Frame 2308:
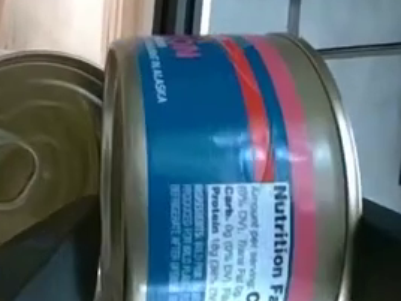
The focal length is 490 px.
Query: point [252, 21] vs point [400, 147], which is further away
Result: point [400, 147]
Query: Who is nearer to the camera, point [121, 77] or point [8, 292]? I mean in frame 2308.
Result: point [8, 292]
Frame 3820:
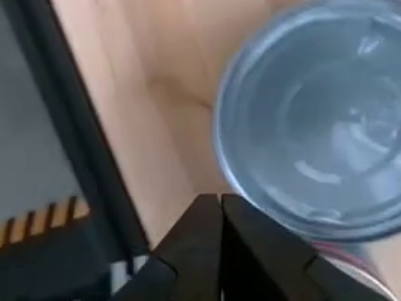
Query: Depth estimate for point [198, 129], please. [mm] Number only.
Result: 200
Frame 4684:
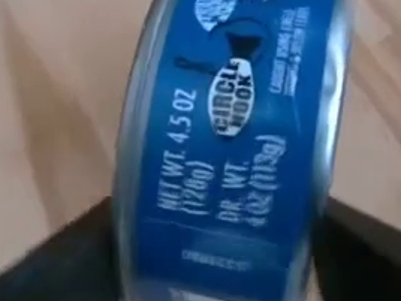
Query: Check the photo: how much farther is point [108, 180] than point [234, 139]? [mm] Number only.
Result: 85
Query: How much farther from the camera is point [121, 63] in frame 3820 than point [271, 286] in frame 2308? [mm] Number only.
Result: 104
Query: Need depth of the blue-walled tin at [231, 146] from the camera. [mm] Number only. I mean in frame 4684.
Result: 81
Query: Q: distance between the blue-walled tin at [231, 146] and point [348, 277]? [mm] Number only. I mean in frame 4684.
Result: 32
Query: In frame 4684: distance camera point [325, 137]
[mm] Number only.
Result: 81
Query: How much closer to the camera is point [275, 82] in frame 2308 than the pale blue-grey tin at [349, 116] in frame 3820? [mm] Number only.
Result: 64
